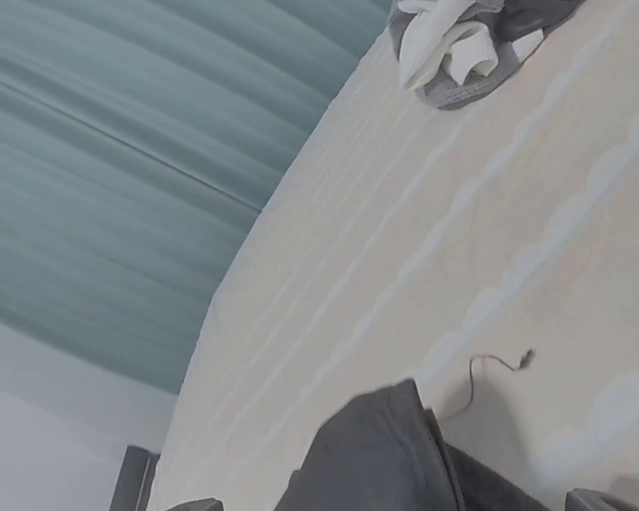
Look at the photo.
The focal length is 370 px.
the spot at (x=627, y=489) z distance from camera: 0.068 m
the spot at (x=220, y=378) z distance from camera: 0.660 m
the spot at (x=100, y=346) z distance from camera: 2.243 m
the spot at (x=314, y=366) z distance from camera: 0.298 m
